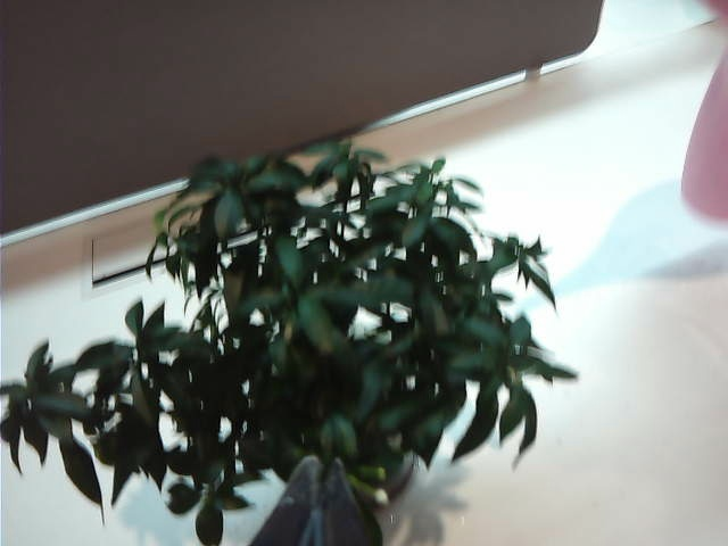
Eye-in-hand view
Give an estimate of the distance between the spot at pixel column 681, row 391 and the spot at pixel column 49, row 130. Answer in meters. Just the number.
0.735
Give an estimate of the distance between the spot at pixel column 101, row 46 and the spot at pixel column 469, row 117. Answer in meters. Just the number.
0.487
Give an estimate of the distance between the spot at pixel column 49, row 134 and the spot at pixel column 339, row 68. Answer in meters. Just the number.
0.366
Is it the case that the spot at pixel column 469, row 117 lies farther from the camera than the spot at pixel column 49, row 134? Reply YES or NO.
YES
